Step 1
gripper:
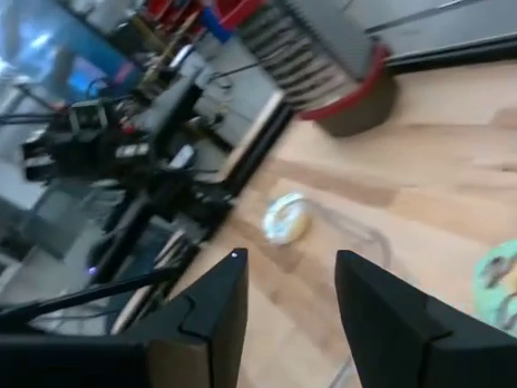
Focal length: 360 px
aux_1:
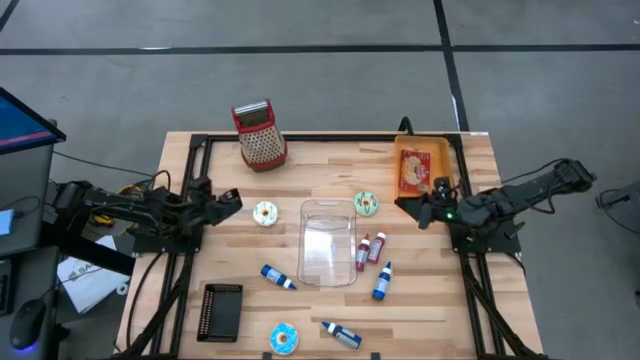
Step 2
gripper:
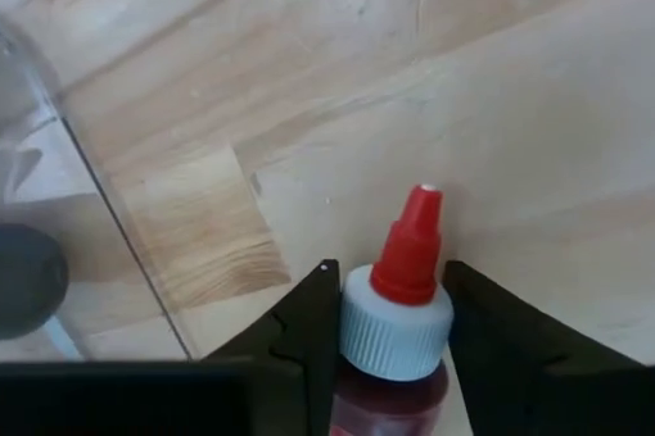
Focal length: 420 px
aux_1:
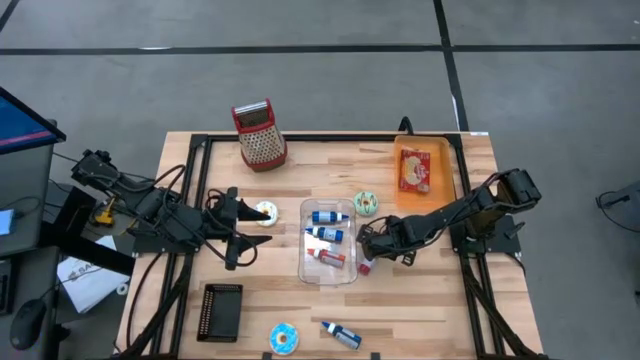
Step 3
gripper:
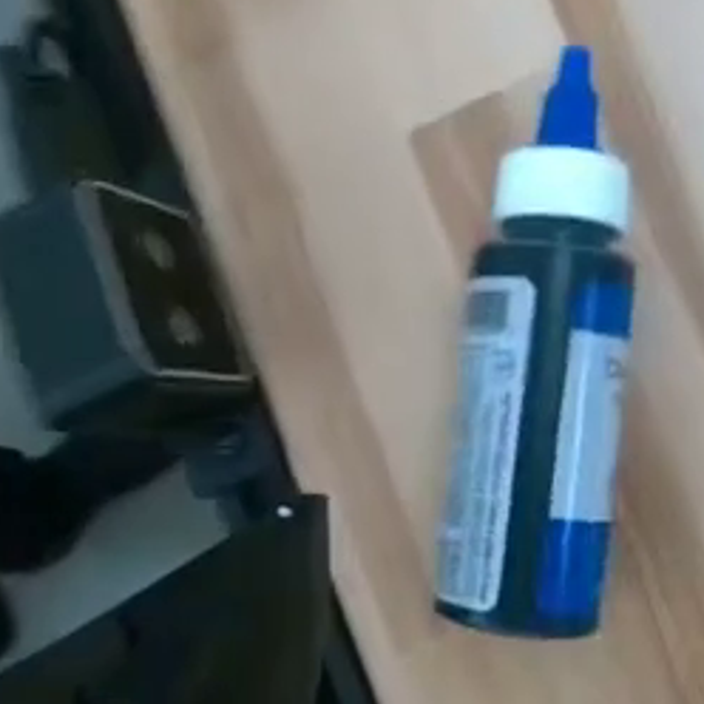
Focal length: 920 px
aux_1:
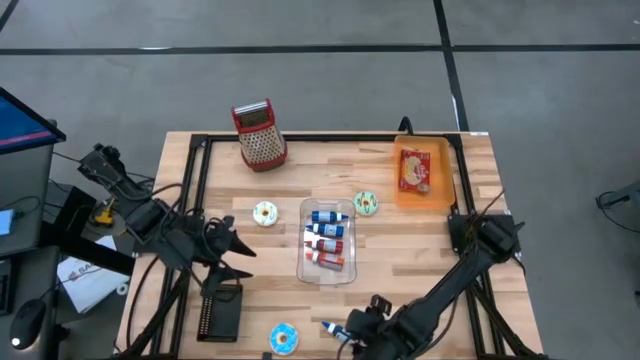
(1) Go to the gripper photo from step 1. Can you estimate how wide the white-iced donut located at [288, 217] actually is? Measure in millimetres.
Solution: 76
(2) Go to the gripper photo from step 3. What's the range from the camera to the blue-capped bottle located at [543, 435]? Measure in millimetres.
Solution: 180
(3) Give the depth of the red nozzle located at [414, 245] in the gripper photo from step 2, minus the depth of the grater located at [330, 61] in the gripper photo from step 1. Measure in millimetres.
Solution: -384
